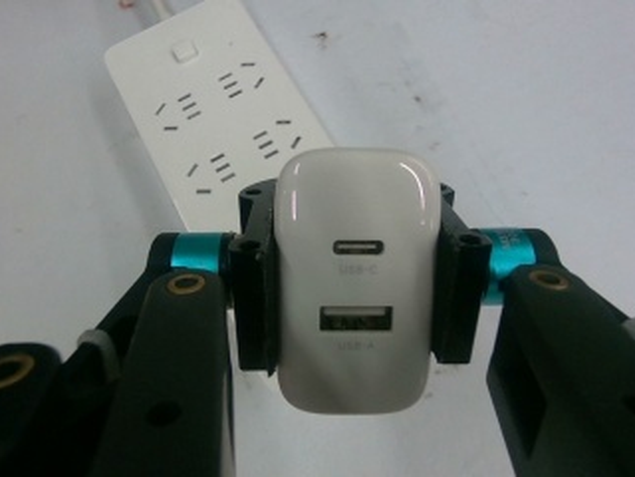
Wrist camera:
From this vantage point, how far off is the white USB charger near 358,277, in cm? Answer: ~9.3 cm
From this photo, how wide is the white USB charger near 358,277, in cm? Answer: ~3.3 cm
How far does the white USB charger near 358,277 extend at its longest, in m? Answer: ~0.059 m
